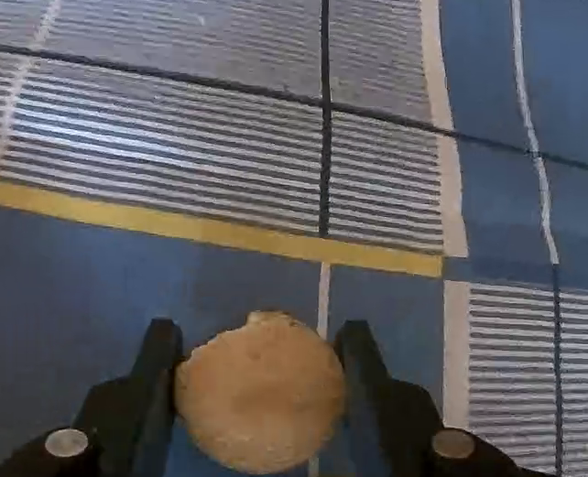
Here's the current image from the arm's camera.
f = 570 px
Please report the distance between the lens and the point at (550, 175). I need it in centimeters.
18.7 cm.
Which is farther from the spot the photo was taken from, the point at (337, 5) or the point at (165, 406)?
The point at (337, 5).
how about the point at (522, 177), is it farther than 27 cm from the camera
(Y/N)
N.
